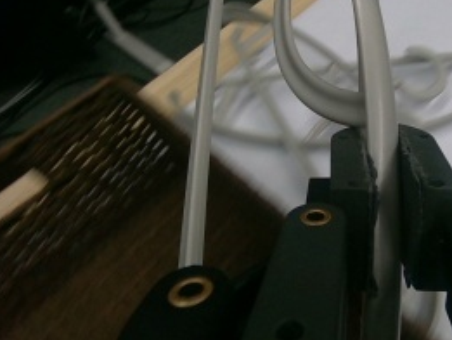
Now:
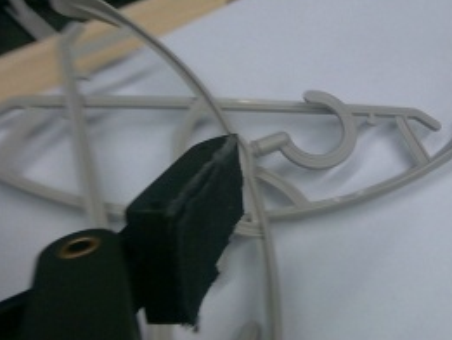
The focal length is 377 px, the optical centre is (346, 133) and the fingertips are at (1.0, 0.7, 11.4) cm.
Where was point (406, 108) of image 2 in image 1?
out of view
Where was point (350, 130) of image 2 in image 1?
[442, 71]
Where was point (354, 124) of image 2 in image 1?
[443, 67]
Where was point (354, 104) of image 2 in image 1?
[442, 53]
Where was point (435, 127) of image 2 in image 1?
out of view
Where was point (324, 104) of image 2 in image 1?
[420, 56]
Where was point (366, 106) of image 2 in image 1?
[451, 53]
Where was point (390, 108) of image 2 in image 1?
out of view
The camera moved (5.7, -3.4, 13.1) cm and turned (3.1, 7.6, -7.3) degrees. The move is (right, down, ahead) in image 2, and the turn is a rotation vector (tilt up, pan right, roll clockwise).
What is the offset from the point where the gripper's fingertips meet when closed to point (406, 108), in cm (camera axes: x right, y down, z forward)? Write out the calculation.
In image 1: out of view, so can't triangulate
Depth ≈ 33.4 cm
Right of the camera = (x - centre x) · depth / focal length = (406 - 346) · 33.4 / 377 = 5.3 cm
Down from the camera = (y - centre y) · depth / focal length = (108 - 133) · 33.4 / 377 = -2.2 cm
From the fingertips = (right, down, depth) - fingertips = (5.3, -2.2, 33.4) - (1.0, 0.7, 11.4) = (4.3, -2.9, 22.0) cm
Would closing now pinch that exact spot? no
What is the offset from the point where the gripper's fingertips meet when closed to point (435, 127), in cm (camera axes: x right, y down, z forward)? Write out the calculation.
In image 1: out of view, so can't triangulate
Depth ≈ 33.1 cm
Right of the camera = (x - centre x) · depth / focal length = (435 - 346) · 33.1 / 377 = 7.8 cm
Down from the camera = (y - centre y) · depth / focal length = (127 - 133) · 33.1 / 377 = -0.5 cm
From the fingertips = (right, down, depth) - fingertips = (7.8, -0.5, 33.1) - (1.0, 0.7, 11.4) = (6.8, -1.2, 21.7) cm
Would closing now pinch that exact spot? no
